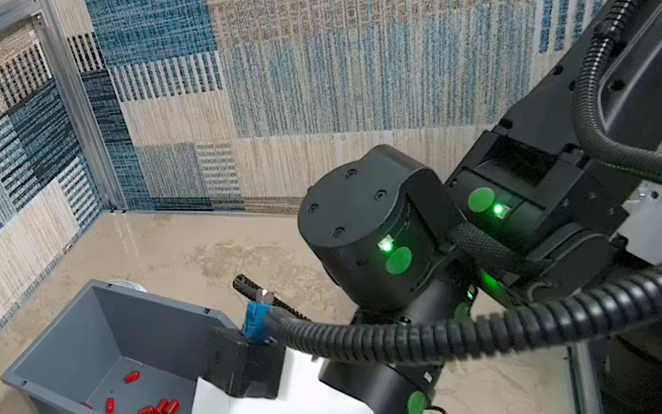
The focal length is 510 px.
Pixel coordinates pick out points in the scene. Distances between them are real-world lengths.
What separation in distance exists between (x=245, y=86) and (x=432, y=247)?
0.55 metres

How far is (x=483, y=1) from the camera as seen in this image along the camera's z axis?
673 millimetres

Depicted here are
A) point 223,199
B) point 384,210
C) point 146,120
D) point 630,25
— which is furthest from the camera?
point 223,199

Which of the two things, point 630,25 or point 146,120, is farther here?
point 146,120

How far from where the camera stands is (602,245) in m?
0.32

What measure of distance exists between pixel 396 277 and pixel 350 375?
0.06 meters

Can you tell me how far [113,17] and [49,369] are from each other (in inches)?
20.85

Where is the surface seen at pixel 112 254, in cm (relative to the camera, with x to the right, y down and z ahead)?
(-37.1, 7.4, 80.1)

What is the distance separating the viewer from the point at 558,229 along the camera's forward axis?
32.2 centimetres

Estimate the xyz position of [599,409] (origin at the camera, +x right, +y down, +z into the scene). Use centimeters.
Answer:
(22.0, 16.8, 52.8)

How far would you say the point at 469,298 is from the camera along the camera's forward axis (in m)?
0.33

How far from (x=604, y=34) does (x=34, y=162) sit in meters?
0.77

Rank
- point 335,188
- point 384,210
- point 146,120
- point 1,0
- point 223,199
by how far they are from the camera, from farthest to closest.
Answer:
point 223,199
point 146,120
point 1,0
point 335,188
point 384,210

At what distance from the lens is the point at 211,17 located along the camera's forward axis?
734mm

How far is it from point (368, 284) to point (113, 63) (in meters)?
0.69

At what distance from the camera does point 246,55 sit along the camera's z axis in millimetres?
758

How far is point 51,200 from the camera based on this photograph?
0.81 meters

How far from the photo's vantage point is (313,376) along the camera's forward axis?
26.4 centimetres

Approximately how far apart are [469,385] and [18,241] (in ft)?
2.19

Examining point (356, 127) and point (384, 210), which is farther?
point (356, 127)

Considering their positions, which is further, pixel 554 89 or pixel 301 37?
pixel 301 37

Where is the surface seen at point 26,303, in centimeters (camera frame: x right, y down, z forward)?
(-48.5, 14.5, 71.2)

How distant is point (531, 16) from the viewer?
0.68m
